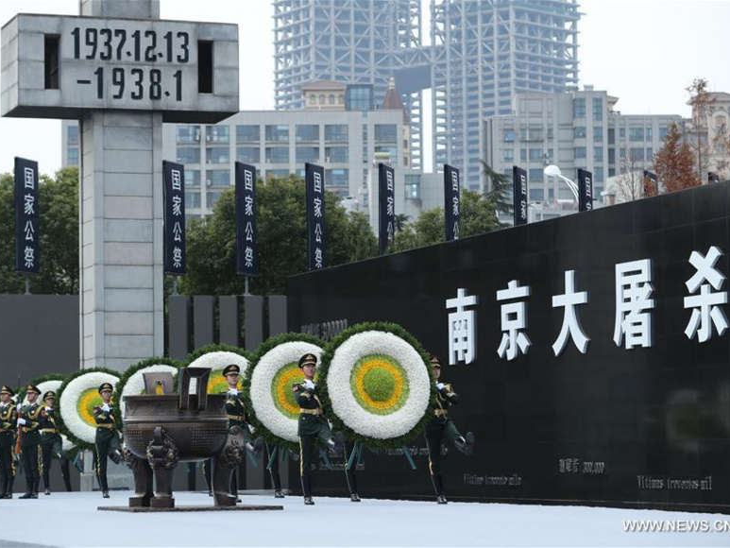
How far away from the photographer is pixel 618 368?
70.9ft

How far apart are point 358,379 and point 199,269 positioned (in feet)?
154

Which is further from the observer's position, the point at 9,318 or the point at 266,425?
the point at 9,318

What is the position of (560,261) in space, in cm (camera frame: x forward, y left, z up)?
(2285, -265, 17)

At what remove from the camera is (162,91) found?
35219 mm

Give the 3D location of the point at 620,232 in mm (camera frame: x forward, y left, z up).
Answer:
(21588, -3275, 526)

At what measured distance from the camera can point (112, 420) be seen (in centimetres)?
2903

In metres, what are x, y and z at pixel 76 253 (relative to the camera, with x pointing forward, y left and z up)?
(71.53, 12.24, 0.86)

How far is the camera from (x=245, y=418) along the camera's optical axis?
2544cm

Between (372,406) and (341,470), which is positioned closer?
(372,406)

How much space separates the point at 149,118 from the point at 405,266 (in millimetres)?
10393

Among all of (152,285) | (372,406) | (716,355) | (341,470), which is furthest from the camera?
(152,285)

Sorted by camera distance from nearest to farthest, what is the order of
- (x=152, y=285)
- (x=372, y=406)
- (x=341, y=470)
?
(x=372, y=406) → (x=341, y=470) → (x=152, y=285)

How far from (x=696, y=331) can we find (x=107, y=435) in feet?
40.5

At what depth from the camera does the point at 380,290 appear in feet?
91.2

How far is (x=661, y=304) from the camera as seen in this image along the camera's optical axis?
20.8m

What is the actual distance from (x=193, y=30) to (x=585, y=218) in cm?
1536

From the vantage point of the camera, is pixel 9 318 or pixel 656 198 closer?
pixel 656 198

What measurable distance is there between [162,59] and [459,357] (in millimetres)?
12726

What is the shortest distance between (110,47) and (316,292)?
8.10 meters

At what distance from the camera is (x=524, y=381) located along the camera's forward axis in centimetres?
2361

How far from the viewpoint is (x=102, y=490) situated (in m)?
30.1

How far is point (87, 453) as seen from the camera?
34801mm
